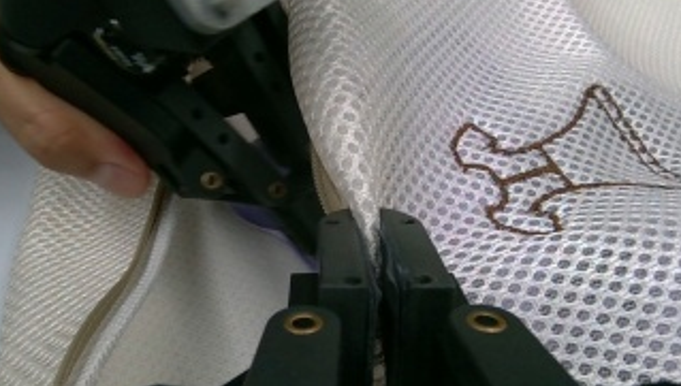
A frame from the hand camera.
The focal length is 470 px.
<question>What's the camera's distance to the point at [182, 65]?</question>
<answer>124 millimeters</answer>
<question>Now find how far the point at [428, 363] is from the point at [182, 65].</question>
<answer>97 millimeters</answer>
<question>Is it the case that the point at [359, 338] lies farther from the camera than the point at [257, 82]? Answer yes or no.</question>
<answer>No</answer>
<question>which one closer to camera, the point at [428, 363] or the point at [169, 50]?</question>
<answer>The point at [428, 363]</answer>
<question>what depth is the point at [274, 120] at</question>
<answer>159 millimeters</answer>
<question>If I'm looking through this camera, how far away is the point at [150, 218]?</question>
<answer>177 millimeters</answer>
